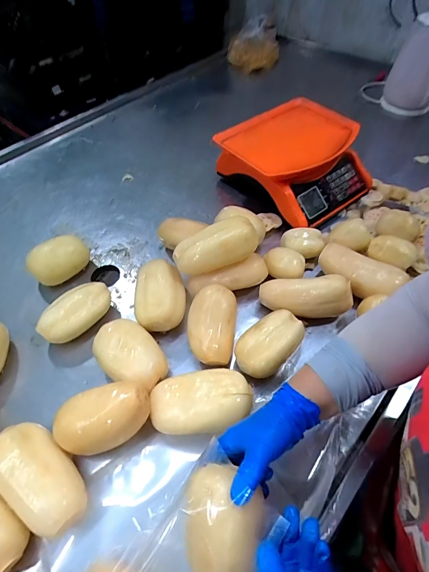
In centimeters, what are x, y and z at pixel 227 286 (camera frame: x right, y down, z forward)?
(2.4, 0.0, 60.1)

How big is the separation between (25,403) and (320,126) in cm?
81.3

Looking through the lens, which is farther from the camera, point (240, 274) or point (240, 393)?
point (240, 274)

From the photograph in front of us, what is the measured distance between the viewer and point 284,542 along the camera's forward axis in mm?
324

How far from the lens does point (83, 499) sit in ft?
1.349

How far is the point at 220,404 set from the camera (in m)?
0.451

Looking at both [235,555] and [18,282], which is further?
[18,282]

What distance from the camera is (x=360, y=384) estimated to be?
1.236ft

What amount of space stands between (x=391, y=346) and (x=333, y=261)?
250mm

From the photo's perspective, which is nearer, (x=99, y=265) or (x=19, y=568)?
(x=19, y=568)

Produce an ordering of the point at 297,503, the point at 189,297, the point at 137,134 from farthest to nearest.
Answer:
the point at 137,134 → the point at 189,297 → the point at 297,503

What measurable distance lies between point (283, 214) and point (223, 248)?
8.50 inches

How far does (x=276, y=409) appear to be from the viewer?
37.9cm

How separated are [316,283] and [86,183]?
62.5 cm

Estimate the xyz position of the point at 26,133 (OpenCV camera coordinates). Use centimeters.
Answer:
(-110.5, -89.5, 196.1)

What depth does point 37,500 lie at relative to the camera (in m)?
0.394

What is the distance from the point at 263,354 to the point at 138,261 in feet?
1.094

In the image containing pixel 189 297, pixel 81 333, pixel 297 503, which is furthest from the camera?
pixel 189 297

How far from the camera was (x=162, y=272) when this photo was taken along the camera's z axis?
589mm

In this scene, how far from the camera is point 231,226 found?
1.833 feet

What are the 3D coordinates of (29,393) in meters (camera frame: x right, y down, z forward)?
(-0.302, 0.176, 0.542)

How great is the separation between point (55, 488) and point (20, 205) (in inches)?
26.04

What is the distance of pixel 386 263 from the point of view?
59.6 centimetres
